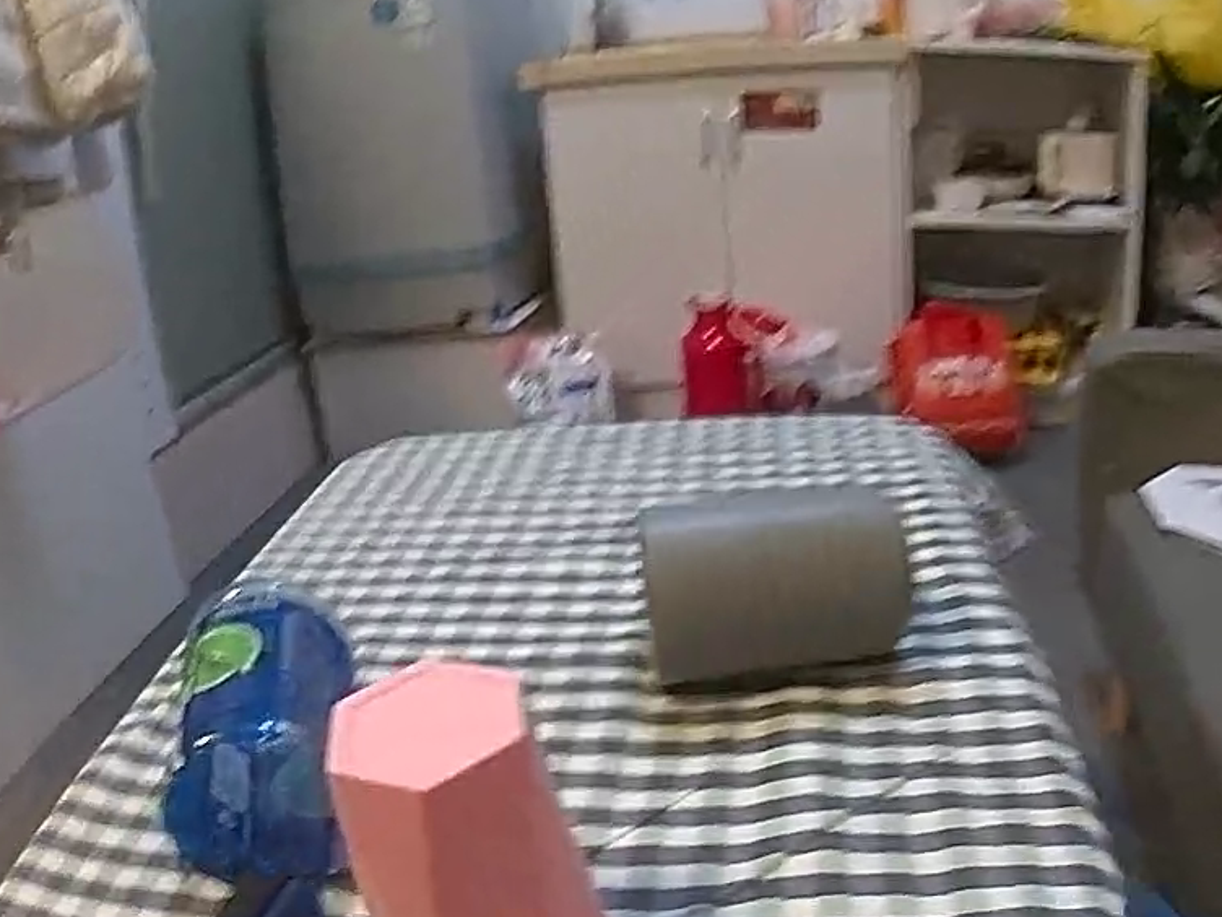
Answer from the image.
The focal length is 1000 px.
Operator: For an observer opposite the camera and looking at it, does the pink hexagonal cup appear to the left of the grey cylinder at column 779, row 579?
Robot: No
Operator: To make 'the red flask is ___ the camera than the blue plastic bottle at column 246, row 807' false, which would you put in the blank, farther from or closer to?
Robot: Closer to
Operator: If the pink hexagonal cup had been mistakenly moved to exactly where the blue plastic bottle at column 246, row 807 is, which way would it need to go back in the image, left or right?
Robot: Right
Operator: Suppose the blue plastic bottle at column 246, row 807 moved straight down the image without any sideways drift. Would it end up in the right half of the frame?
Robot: No
